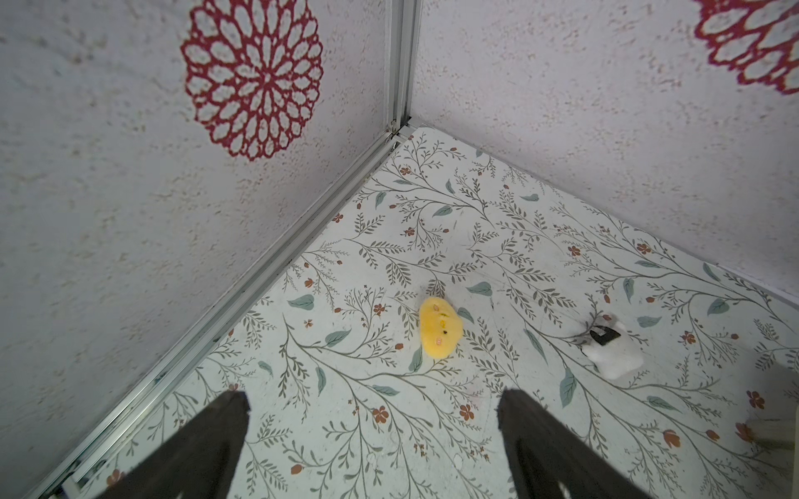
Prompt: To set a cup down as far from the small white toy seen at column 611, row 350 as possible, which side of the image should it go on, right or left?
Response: Left

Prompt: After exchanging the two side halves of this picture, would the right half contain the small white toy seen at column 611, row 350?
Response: No

